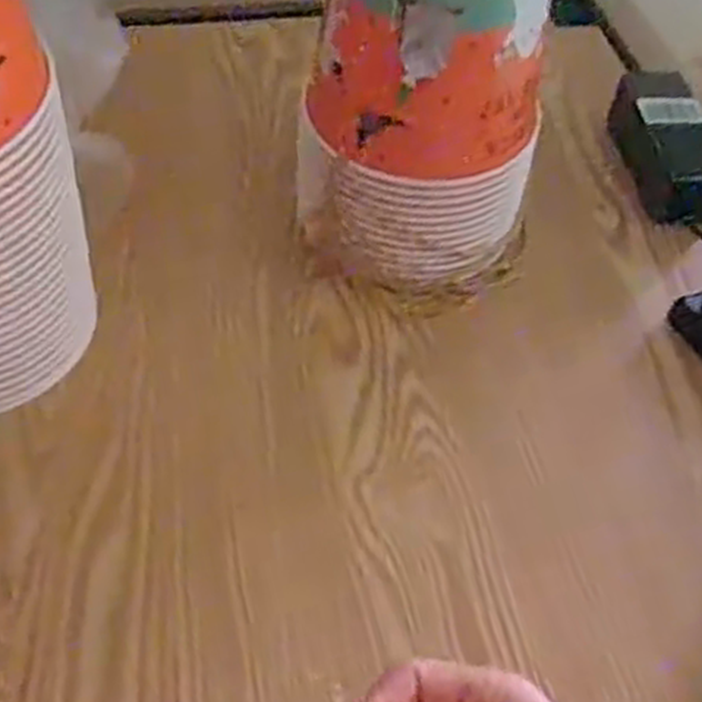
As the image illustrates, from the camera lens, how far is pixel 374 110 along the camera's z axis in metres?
0.584

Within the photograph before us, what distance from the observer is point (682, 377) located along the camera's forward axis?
25.76 inches

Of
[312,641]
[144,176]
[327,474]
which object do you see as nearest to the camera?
[312,641]

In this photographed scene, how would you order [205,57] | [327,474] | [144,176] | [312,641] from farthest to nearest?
[205,57] → [144,176] → [327,474] → [312,641]

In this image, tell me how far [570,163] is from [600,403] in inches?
9.12

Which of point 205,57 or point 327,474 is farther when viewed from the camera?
point 205,57

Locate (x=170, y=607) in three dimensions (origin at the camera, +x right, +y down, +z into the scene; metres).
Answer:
(-0.097, 0.136, 0.530)

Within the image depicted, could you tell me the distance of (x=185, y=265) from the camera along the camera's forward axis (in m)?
0.669

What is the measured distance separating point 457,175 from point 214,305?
0.608 feet

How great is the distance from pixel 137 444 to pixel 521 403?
9.53 inches

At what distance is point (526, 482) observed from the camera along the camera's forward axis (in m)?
0.591

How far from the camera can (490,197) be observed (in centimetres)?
64.1

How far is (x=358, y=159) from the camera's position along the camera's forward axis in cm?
60.9

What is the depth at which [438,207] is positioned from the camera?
2.059ft

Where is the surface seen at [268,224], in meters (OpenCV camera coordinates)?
(-0.059, -0.091, 0.694)

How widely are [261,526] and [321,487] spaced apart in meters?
0.043

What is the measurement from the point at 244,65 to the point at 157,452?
0.394 metres

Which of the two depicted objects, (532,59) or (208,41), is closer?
(532,59)

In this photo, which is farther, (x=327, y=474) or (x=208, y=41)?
(x=208, y=41)

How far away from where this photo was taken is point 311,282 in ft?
2.190

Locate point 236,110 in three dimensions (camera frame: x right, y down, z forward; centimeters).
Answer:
(-9.5, -20.0, 79.0)

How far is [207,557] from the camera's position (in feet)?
1.800

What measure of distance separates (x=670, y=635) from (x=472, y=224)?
274 mm
